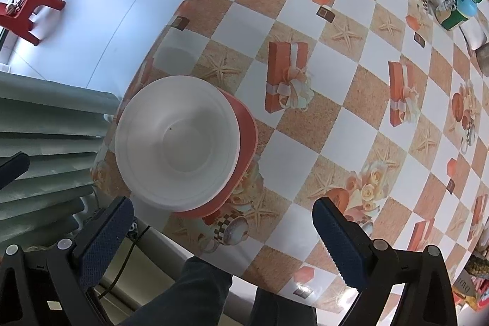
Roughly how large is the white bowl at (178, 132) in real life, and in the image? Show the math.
Actual span ≈ 12.9 cm
Edges: (154, 205), (201, 79)
Apparent span = √((201 − 154)² + (205 − 79)²) = 134 px
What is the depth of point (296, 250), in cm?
23.7
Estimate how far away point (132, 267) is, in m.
0.615
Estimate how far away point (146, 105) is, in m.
0.222
